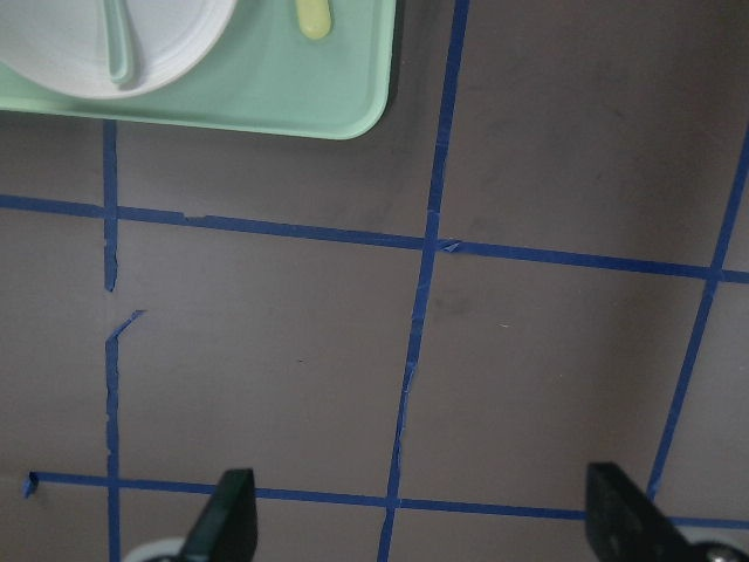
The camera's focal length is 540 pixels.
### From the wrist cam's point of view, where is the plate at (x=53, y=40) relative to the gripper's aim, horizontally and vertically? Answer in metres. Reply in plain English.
Move 0.238 m to the left and 0.202 m up.

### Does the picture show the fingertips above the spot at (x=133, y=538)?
Yes.

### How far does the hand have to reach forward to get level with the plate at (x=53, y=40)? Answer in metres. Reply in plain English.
Something like 0.233 m.

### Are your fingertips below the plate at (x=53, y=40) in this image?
Yes.

